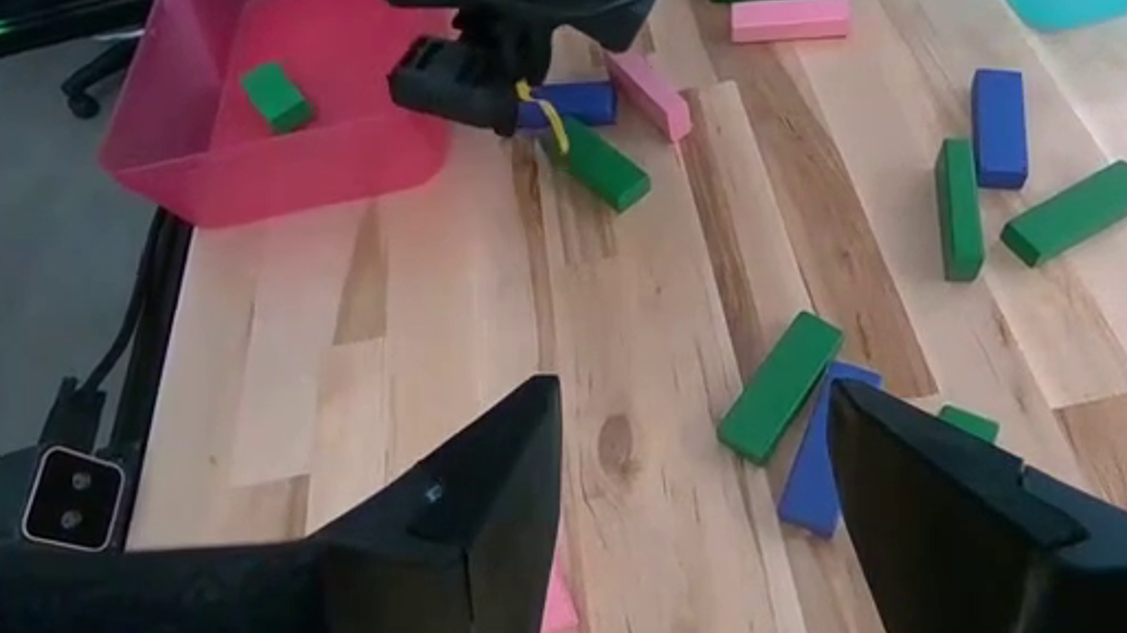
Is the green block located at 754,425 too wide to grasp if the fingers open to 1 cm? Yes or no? Yes
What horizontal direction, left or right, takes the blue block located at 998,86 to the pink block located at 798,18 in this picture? Left
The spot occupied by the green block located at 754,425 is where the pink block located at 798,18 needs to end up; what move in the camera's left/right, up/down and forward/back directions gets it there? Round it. 5 cm left / 23 cm down / 13 cm back
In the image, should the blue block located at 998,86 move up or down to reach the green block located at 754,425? Down
